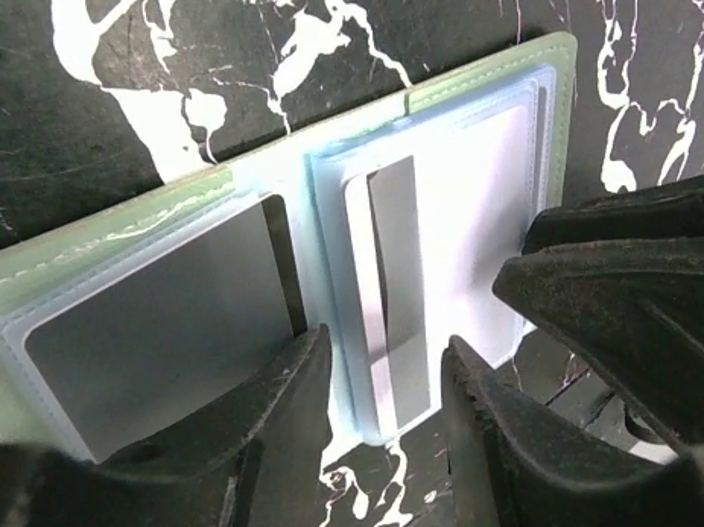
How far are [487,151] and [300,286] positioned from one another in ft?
0.191

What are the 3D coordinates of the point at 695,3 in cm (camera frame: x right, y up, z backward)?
(11.7, 8.8, -19.4)

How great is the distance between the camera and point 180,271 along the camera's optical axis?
119 mm

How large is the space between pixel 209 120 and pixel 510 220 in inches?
3.60

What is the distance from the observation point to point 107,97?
99 millimetres

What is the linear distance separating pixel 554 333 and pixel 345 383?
58mm

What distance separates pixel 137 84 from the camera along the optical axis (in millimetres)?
101

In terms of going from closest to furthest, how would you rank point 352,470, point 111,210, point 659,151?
point 111,210 < point 352,470 < point 659,151

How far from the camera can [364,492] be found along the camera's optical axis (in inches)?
8.05

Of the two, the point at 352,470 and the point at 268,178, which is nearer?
the point at 268,178

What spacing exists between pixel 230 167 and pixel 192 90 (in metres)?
0.016

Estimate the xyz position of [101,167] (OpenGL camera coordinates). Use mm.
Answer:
(-42, 16, -104)

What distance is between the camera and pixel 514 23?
0.483 ft

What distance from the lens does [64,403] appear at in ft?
0.379

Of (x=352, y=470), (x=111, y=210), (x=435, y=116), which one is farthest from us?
(x=352, y=470)

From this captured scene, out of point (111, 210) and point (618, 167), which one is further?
point (618, 167)

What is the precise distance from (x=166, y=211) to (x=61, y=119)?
24 mm

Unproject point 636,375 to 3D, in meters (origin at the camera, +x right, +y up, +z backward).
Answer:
(0.067, -0.027, -0.136)

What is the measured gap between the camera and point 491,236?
165 millimetres

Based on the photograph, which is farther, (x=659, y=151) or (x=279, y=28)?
(x=659, y=151)

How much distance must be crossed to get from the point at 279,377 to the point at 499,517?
0.175 ft

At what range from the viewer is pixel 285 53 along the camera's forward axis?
114 millimetres

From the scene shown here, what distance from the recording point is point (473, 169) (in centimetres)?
14.9
